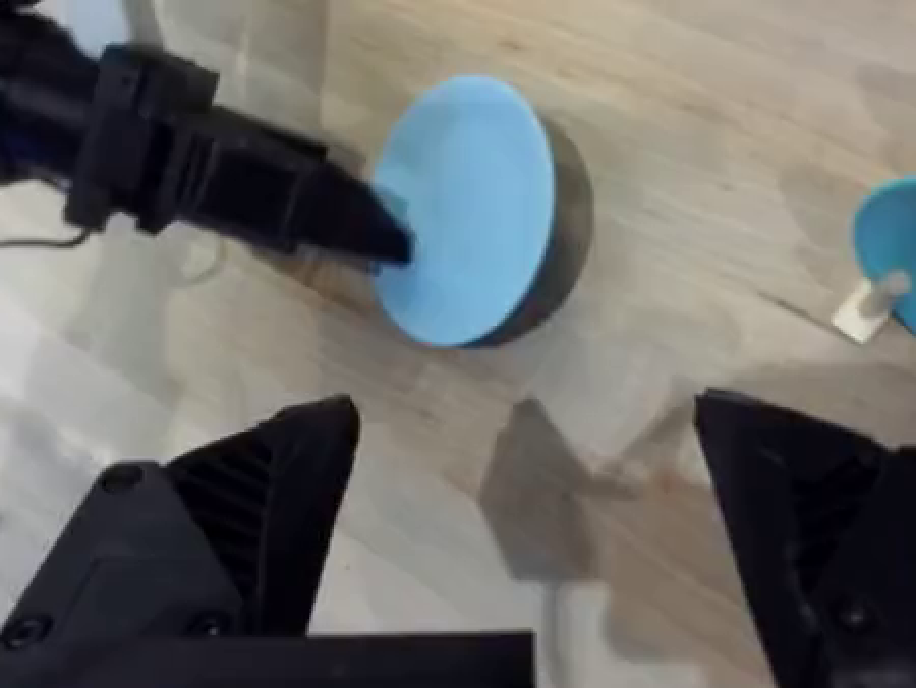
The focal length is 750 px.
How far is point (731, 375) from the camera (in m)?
0.306
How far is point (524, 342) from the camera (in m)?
0.334
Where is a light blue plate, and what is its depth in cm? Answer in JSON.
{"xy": [465, 165], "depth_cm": 32.2}
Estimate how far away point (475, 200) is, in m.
0.319
